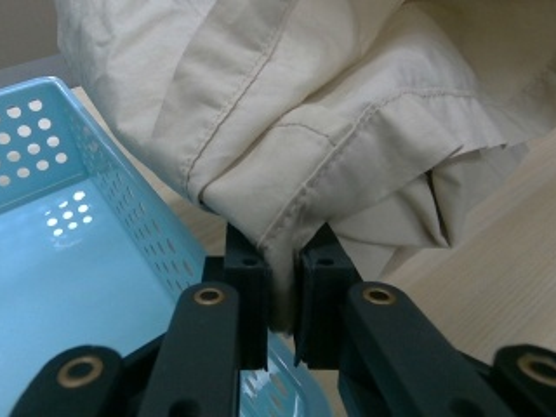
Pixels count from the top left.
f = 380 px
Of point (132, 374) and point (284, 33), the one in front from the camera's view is point (132, 374).
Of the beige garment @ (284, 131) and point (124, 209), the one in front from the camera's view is the beige garment @ (284, 131).
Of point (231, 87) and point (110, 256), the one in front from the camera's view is point (231, 87).
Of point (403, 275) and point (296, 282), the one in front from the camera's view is point (296, 282).
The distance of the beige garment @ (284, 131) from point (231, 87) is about 1.8 centimetres.
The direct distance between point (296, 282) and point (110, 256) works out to 19.7 centimetres.
